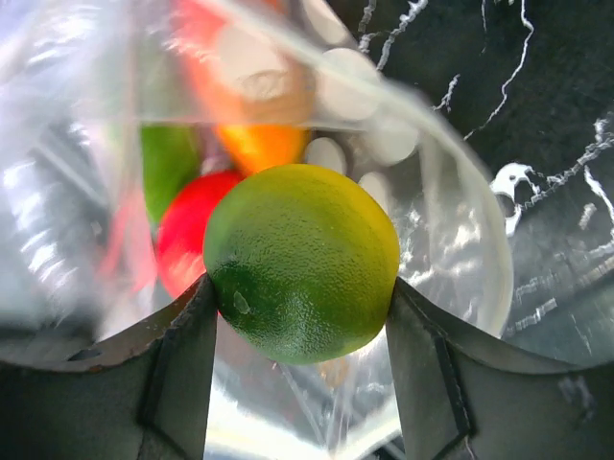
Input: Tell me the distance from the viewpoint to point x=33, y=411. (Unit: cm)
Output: 4.7 cm
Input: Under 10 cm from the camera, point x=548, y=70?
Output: no
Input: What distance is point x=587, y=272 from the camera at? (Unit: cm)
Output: 17.4 cm
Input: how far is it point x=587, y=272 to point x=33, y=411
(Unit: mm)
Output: 208 mm
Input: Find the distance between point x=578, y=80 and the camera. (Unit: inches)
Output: 5.9 in
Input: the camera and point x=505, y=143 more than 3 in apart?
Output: yes
